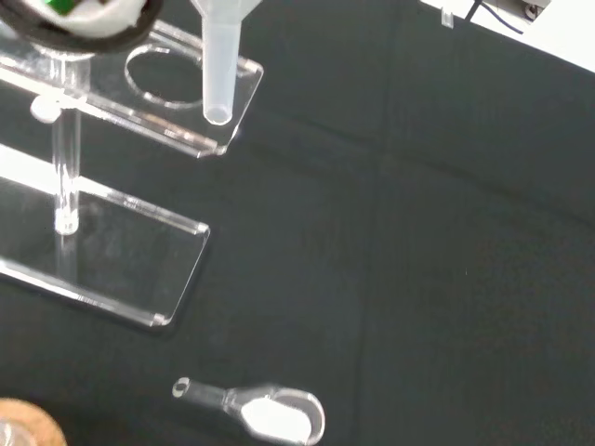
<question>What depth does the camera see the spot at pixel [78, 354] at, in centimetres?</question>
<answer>The spot at pixel [78, 354] sits about 38.7 cm away.</answer>
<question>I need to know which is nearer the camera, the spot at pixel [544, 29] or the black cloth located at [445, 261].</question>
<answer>The black cloth located at [445, 261] is nearer the lens.</answer>
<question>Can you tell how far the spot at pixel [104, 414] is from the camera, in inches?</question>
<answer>I'd say 14.6 in.</answer>
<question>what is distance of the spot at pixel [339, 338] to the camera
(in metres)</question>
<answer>Roughly 0.462 m.</answer>
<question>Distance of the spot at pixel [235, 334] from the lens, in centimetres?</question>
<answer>It's roughly 43.3 cm from the lens.</answer>
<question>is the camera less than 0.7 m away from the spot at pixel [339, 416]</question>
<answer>yes</answer>
